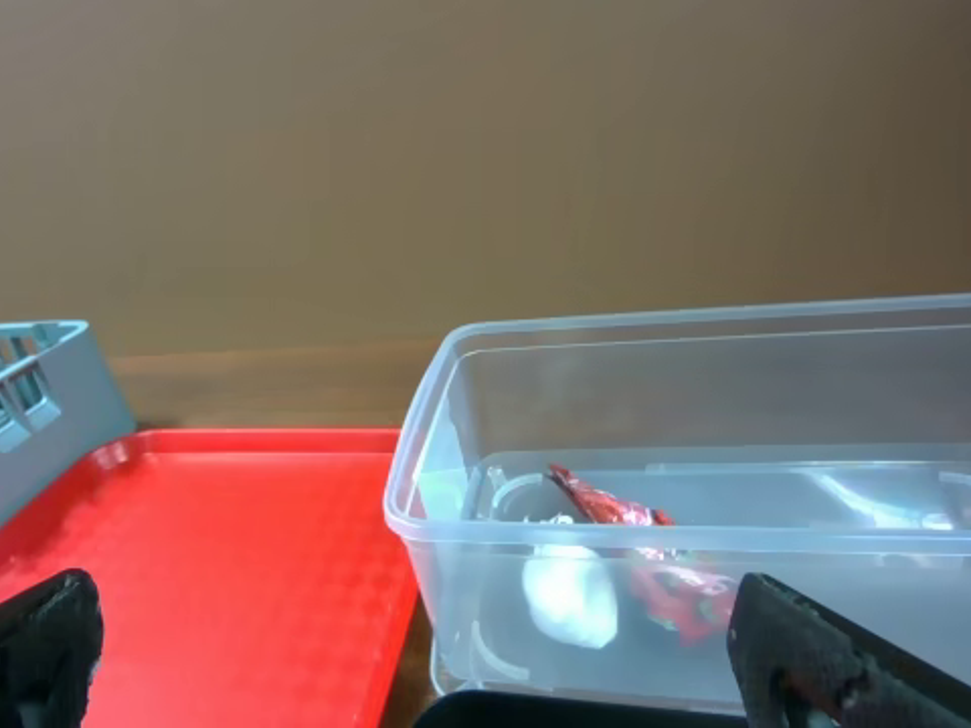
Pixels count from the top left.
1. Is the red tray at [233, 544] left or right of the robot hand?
left
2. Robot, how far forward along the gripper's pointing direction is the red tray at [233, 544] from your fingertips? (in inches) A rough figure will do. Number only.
10
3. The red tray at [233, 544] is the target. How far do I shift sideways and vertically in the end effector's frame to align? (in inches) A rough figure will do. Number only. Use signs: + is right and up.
-4, -8
